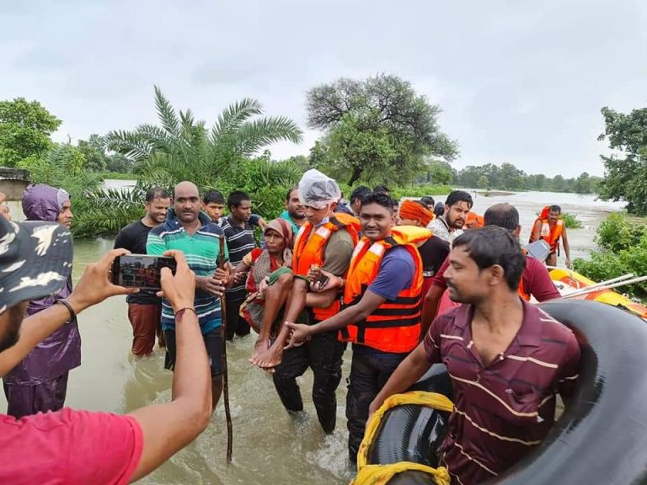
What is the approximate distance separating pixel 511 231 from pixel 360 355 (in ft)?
4.58

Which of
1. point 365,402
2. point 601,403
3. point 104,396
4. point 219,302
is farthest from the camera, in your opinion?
point 104,396

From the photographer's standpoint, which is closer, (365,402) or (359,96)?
(365,402)

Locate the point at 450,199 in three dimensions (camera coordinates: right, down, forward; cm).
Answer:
(140, -48, 457)

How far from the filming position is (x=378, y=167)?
26.0 metres

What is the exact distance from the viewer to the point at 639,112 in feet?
68.8

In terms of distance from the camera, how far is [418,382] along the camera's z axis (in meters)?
2.22

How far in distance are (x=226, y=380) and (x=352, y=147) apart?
916 inches

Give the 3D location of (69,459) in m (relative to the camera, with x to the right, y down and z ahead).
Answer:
(-0.55, 0.47, 0.89)

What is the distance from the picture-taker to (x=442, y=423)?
2055 mm

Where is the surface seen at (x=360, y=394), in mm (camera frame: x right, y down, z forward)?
(255, 1058, 2885)

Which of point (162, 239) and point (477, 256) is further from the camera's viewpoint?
point (162, 239)

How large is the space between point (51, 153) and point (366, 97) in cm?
2084

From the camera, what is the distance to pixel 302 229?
3193 millimetres

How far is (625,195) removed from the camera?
63.8 ft

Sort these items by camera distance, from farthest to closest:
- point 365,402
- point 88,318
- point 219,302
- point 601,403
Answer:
point 88,318
point 219,302
point 365,402
point 601,403

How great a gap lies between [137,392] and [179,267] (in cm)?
340

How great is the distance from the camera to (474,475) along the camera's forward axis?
5.29 ft

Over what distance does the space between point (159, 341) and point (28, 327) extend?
11.9 feet

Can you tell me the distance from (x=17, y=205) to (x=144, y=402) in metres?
4.77

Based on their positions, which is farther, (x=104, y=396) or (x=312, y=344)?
(x=104, y=396)

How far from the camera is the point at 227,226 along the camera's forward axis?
16.4 ft

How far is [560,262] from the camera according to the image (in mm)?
11156
